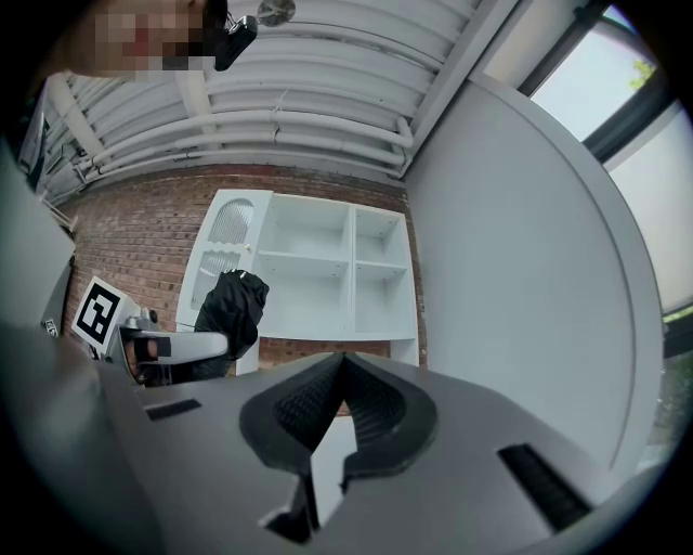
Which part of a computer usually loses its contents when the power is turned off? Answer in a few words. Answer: The RAM, or main memory
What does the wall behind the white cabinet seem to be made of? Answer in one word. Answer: Brick
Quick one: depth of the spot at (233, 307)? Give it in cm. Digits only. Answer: 15.5
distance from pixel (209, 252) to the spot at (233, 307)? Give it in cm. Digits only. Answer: 60.4
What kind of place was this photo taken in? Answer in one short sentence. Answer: It is an indoor room with a white ceiling that has exposed pipes.
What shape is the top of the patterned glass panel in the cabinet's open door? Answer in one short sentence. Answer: The top of the panel is a rounded arch.
